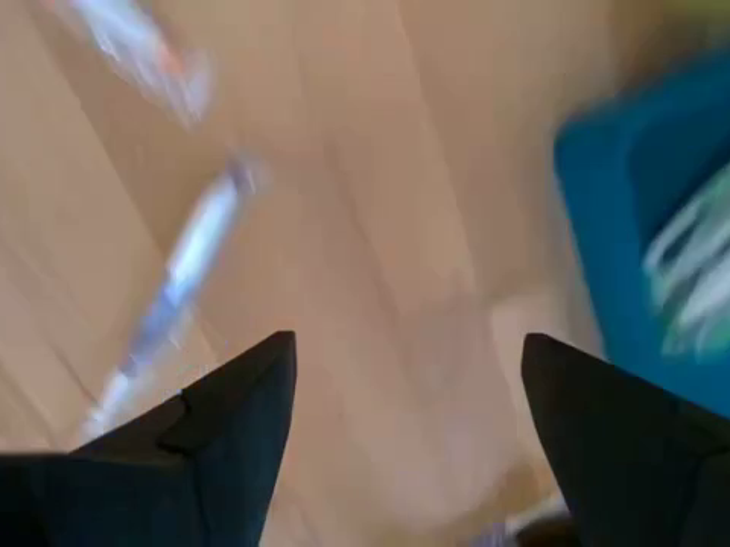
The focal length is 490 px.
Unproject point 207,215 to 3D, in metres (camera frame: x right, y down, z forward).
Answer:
(-0.071, -0.026, 0.223)

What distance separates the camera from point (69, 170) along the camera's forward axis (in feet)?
0.703

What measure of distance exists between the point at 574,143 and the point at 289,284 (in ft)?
0.487

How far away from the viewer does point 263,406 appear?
0.081 meters

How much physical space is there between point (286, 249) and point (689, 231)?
208mm

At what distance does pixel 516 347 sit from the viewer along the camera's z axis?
0.280 meters

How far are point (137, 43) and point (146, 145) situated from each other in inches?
1.60

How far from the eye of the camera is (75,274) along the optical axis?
0.230 metres

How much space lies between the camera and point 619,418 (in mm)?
74

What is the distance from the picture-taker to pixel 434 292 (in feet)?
0.853

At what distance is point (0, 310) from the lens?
231mm

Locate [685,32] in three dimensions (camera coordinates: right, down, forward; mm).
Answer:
(152, -115, 231)

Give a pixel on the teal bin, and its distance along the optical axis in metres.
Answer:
[645,312], 0.214 metres

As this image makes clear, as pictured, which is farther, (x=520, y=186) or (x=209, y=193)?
(x=520, y=186)

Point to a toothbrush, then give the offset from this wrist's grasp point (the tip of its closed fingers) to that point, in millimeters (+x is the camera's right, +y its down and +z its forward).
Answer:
(181,274), offset (-97, -18, 121)

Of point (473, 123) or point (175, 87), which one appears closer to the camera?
point (175, 87)

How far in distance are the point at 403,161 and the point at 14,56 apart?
0.545 feet

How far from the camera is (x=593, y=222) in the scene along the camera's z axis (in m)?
0.228
